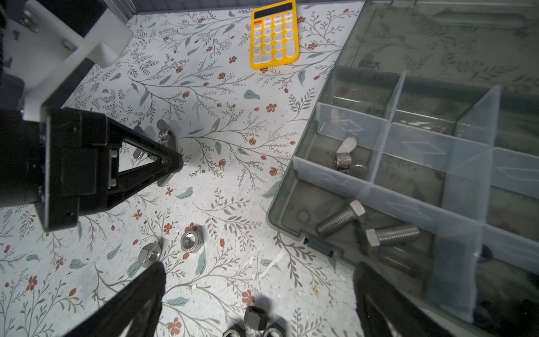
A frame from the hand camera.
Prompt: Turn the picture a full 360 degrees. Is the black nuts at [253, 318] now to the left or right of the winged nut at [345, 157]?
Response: left

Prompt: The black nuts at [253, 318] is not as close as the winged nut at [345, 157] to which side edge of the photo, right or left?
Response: right

